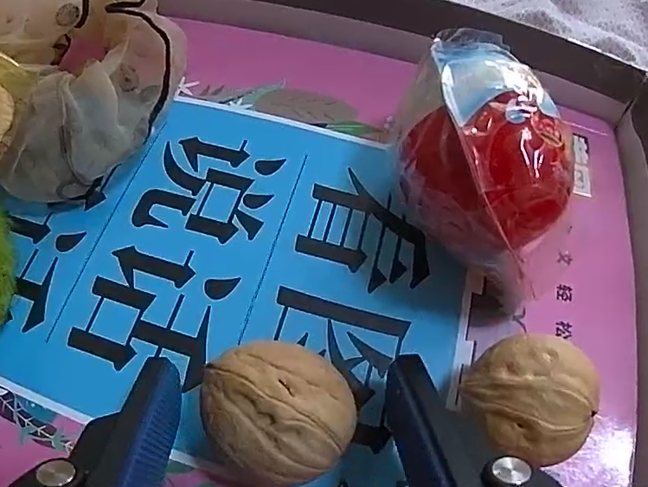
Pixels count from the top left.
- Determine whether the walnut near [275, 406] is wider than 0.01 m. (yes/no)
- yes
